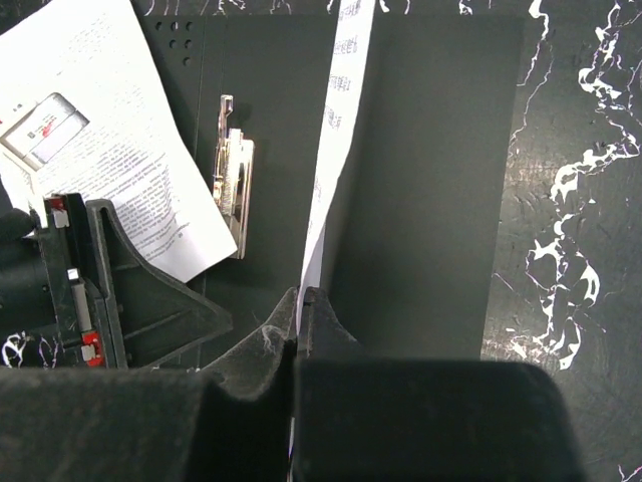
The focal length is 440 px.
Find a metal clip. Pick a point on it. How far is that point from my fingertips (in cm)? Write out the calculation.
Where the fingertips would meet: pixel (303, 297), depth ≈ 14.9 cm
Metal clip: pixel (235, 182), depth ≈ 36.5 cm
Ahead = object depth − fingertip depth = 36.5 − 14.9 = 21.6 cm
Right of the fingertips ≈ -6.9 cm
Down from the fingertips ≈ -7.1 cm
Distance = √(ahead² + right² + down²) = √(21.6² + (-6.9)² + (-7.1)²) = 23.8 cm
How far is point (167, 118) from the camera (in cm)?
37.9
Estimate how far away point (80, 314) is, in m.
0.248
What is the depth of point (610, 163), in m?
0.303
